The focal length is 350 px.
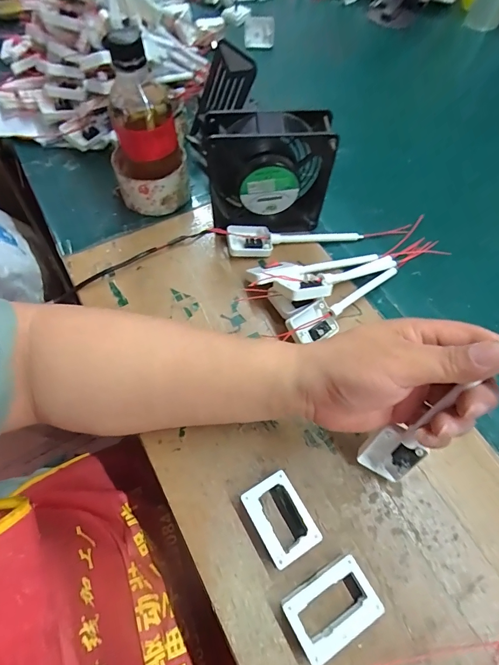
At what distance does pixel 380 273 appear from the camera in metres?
0.38

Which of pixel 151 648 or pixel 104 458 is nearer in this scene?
pixel 151 648

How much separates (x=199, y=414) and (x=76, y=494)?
0.670 ft

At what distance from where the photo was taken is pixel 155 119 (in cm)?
34.0

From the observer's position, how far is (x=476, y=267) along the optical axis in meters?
0.40

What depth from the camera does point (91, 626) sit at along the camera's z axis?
258 millimetres

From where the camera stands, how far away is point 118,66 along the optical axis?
0.31m

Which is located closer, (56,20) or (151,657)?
(151,657)

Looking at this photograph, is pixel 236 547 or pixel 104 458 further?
pixel 104 458

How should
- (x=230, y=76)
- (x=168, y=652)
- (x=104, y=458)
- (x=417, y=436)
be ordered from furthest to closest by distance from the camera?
(x=104, y=458)
(x=230, y=76)
(x=168, y=652)
(x=417, y=436)

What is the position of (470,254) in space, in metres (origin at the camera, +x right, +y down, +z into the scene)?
(0.259, -0.091, 0.413)

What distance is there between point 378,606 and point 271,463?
11.8cm

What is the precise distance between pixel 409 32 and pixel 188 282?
2.187ft

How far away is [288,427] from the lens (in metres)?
0.31

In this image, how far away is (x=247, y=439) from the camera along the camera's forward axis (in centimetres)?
30.6

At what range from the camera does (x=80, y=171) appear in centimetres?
45.4

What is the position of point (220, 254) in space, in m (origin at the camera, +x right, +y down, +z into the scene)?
(-0.033, -0.090, 0.404)

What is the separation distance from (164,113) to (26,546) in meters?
0.37

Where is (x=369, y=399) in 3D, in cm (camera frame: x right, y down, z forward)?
(7.4, 4.1, 21.7)

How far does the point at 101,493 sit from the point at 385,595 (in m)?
0.28

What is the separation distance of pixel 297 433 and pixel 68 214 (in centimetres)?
35.9

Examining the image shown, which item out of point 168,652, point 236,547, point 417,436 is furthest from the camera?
point 168,652

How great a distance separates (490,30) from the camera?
63.5cm
